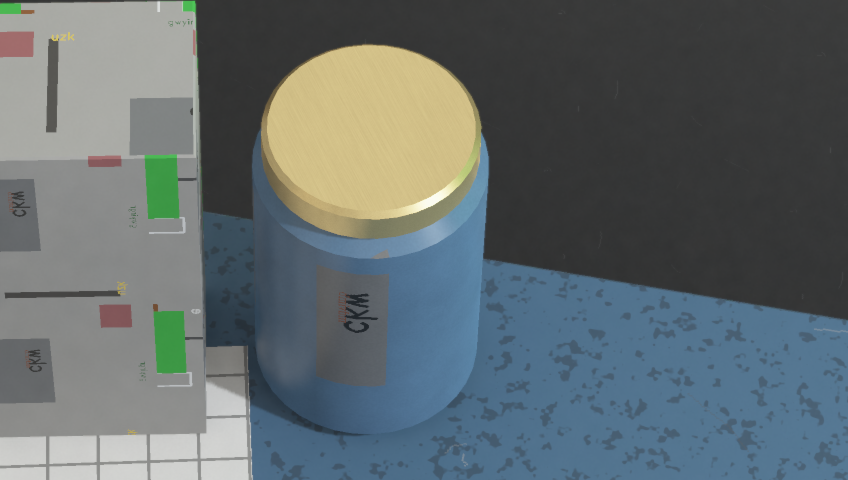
the jar at (368,238) range from camera (feet): 4.1
the jar at (368,238) ↔ the surface at (596,17) distance (feet): 1.4
Euclidean the surface at (293,469)–the surface at (32,338) (feet): 0.4
closer one (the surface at (827,68), the surface at (414,376)): surface at (414,376)
